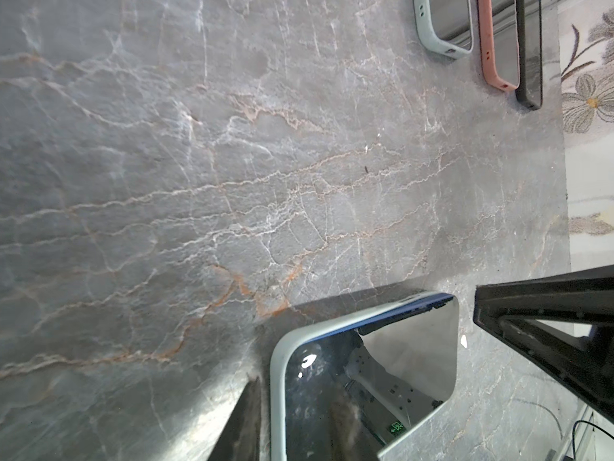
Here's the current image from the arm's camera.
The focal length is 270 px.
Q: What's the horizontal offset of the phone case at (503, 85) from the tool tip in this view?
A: right 22.2 centimetres
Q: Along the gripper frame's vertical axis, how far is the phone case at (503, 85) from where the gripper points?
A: up 9.6 centimetres
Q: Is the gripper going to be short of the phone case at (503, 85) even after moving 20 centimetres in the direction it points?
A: yep
